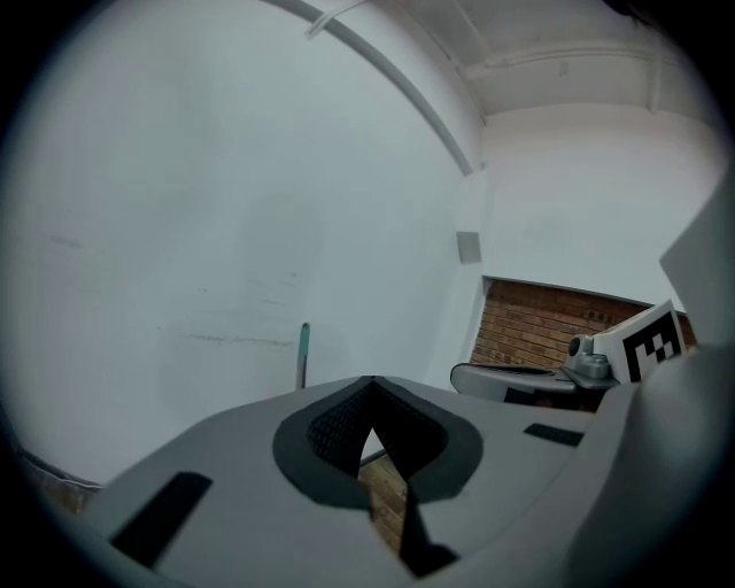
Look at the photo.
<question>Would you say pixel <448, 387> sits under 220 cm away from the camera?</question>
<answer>Yes</answer>
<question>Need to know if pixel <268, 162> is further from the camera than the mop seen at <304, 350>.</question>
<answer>No</answer>
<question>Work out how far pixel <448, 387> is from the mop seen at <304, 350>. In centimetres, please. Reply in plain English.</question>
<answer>The 3D distance between pixel <448, 387> and the mop seen at <304, 350> comes to 95.0 cm.</answer>
